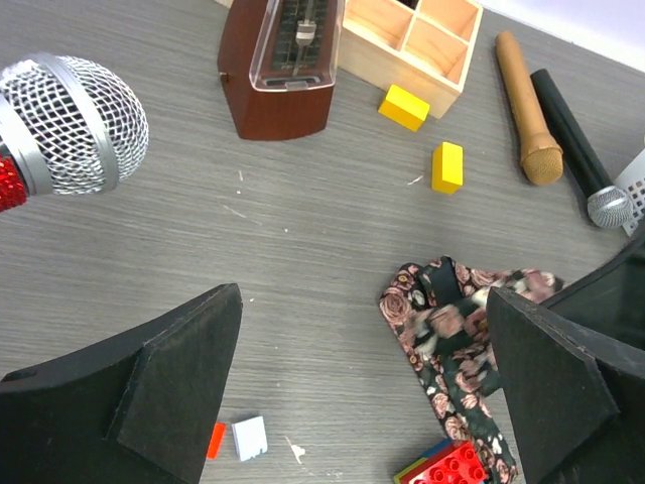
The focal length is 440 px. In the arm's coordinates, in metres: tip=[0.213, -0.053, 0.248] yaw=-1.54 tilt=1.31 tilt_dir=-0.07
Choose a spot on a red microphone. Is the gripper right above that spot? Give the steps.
Red microphone: at (47, 133)
Spot straight below the gripper: (257, 377)
Error right in the image ≈ -0.107 m
Error up in the image ≈ 0.046 m
Image right, in the arm's axes = (cos(yaw), sin(yaw)) = (cos(-1.54), sin(-1.54)) = (0.031, -1.000)
Image up, in the arm's axes = (-sin(yaw), cos(yaw)) = (1.000, 0.031)
Move = error right × image right + error up × image up = -0.107 × (0.031, -1.000) + 0.046 × (1.000, 0.031) = (0.043, 0.108) m
Goal = tip + move = (0.213, -0.053) + (0.043, 0.108) = (0.256, 0.055) m
Distance to move = √(0.043² + 0.108²) = 0.116 m
Lined up (within 0.02 m)? 0.116 ≥ 0.02, so no
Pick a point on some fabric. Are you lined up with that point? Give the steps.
Fabric: at (436, 294)
Spot straight below the gripper: (257, 377)
Error right in the image ≈ 0.153 m
Error up in the image ≈ 0.078 m
Image right, in the arm's axes = (cos(yaw), sin(yaw)) = (cos(-1.54), sin(-1.54)) = (0.031, -1.000)
Image up, in the arm's axes = (-sin(yaw), cos(yaw)) = (1.000, 0.031)
Move = error right × image right + error up × image up = 0.153 × (0.031, -1.000) + 0.078 × (1.000, 0.031) = (0.083, -0.151) m
Goal = tip + move = (0.213, -0.053) + (0.083, -0.151) = (0.296, -0.204) m
Distance to move = √(0.083² + (-0.151)²) = 0.172 m
Lined up (within 0.02 m)? 0.172 ≥ 0.02, so no
